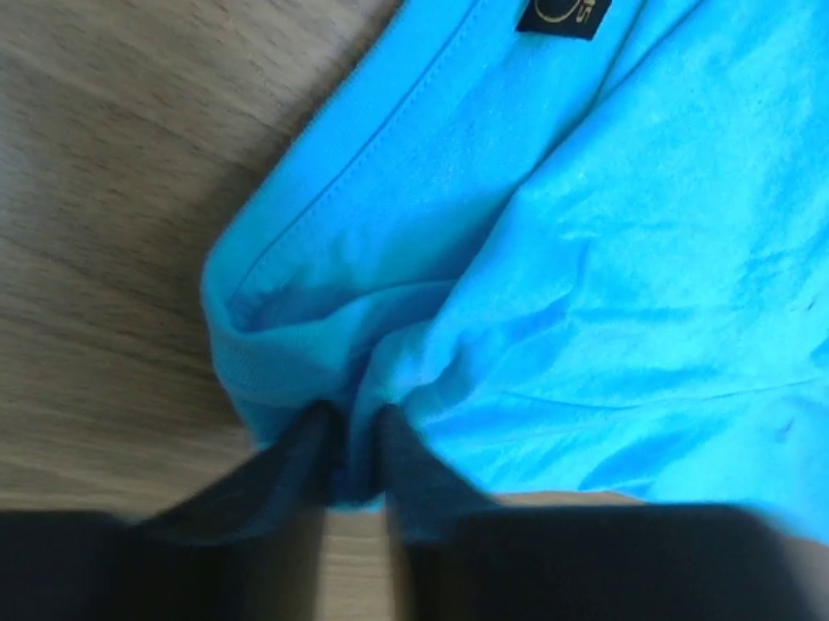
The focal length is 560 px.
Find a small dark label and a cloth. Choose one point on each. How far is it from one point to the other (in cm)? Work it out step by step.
Small dark label: at (551, 22), depth ≈ 10.8 cm
Cloth: at (548, 243), depth ≈ 13.6 cm
Gap in the image plane ≈ 3.9 cm
Depth gap = 13.6 - 10.8 = 2.8 cm
Total distance = sqrt(gap in the image plane^2 + depth gap^2) = sqrt(3.9^2 + 2.8^2) = 4.8 cm
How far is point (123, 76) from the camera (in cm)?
9.5
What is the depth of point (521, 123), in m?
0.12
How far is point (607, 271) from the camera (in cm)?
14.9
